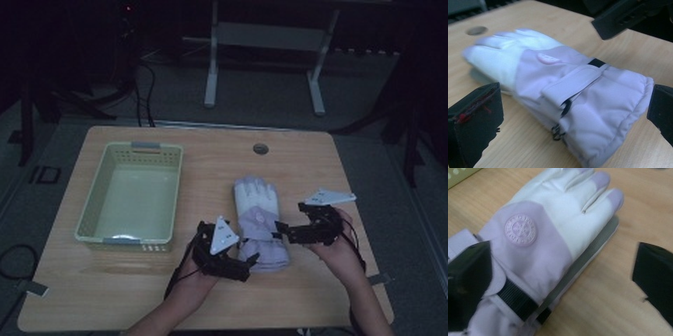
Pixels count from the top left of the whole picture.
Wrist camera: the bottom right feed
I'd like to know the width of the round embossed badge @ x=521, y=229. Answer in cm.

2.7 centimetres

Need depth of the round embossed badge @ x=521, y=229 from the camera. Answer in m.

0.151 metres

